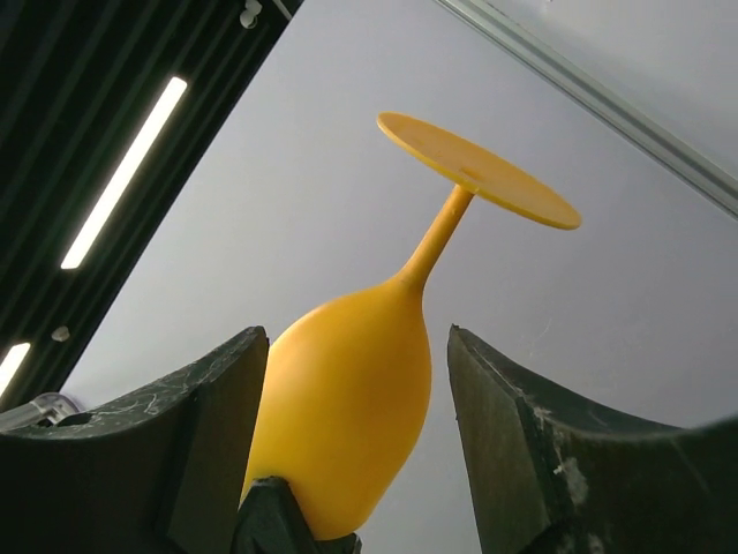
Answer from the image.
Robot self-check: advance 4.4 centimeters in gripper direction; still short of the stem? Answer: no
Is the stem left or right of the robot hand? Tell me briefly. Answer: Right, no doubt.
